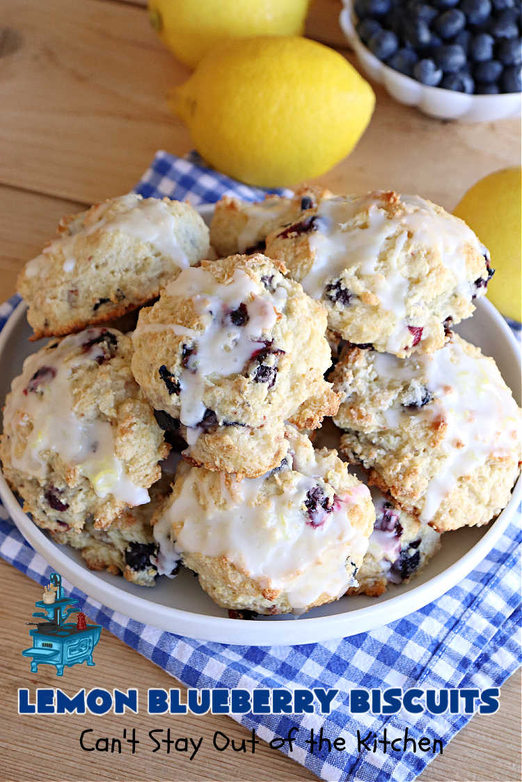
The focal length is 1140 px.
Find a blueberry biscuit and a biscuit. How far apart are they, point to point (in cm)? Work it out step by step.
Blueberry biscuit: pixel (234, 362), depth ≈ 39.0 cm
Biscuit: pixel (385, 267), depth ≈ 41.7 cm
Difference across the image ≈ 6.5 cm
Depth difference = 41.7 - 39.0 = 2.7 cm
Straight-line distance = √(difference across the image² + depth difference²) = √(6.5² + 2.7²) = 7.0 cm
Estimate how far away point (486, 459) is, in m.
0.43
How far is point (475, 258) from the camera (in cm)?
42.7
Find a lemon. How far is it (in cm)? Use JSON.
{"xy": [274, 108], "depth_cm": 52.1}
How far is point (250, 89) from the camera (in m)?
0.52
